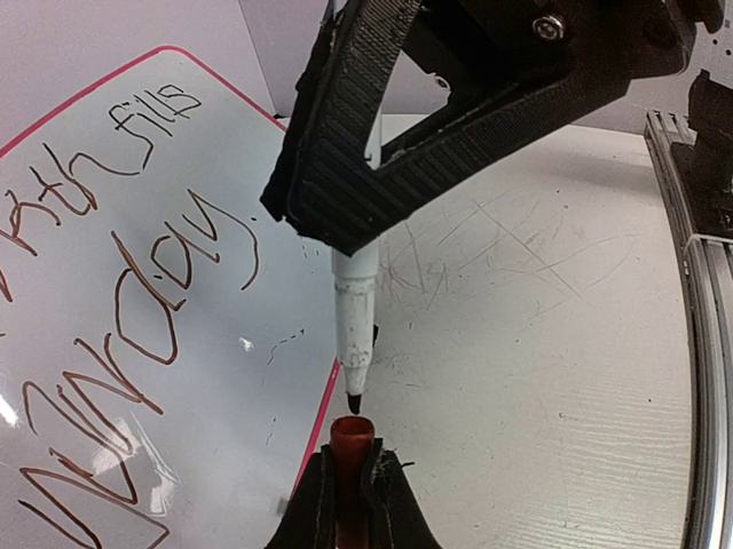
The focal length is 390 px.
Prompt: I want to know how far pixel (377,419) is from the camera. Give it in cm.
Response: Roughly 28.4cm.

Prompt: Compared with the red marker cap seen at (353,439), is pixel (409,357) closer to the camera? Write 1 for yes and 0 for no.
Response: 0

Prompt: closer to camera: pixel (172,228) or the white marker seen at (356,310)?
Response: The white marker seen at (356,310).

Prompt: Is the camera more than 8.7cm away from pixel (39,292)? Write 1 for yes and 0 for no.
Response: 1

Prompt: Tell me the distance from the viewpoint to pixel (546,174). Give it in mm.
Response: Roughly 451mm.

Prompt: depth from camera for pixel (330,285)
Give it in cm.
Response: Roughly 32.9cm.

